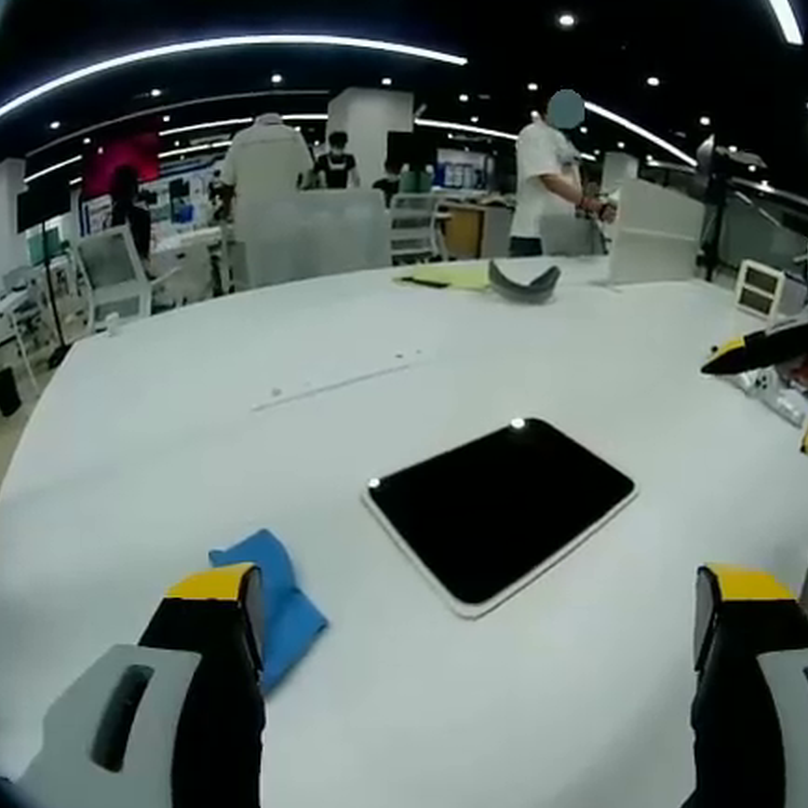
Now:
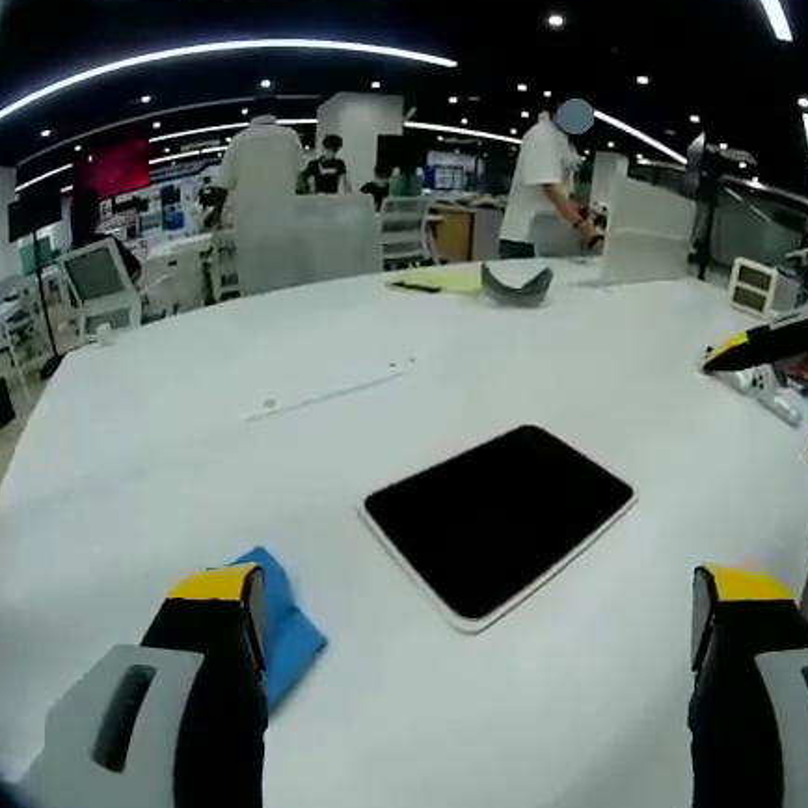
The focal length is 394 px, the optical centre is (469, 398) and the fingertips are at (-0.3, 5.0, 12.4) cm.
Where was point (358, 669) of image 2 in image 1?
[359, 653]
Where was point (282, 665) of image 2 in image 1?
[283, 645]
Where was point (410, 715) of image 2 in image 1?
[409, 699]
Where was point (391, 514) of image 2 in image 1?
[396, 502]
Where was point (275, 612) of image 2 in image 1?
[276, 596]
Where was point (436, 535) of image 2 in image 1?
[440, 522]
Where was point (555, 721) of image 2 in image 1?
[553, 711]
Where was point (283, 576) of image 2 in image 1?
[286, 558]
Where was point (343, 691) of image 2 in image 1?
[343, 673]
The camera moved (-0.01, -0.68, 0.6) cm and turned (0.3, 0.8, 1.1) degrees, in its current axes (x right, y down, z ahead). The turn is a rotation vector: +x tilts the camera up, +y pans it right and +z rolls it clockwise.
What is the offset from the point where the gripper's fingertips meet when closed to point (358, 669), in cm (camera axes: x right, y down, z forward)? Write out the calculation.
In image 1: (359, 653)
Lens distortion: too large to triangulate
Depth ≈ 20.8 cm
Right of the camera ≈ -7.3 cm
Down from the camera ≈ 17.9 cm
From the fingertips = (right, down, depth) - fingertips = (-7.3, 17.9, 20.8) - (-0.3, 5.0, 12.4) = (-7.0, 12.9, 8.4) cm
Is that point where the fingertips would close? no
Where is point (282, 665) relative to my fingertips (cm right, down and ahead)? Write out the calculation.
In image 1: (283, 645)
Lens distortion: too large to triangulate
Depth ≈ 19.0 cm
Right of the camera ≈ -12.1 cm
Down from the camera ≈ 17.3 cm
From the fingertips = (right, down, depth) - fingertips = (-12.1, 17.3, 19.0) - (-0.3, 5.0, 12.4) = (-11.8, 12.3, 6.6) cm
Is that point where the fingertips would close? no
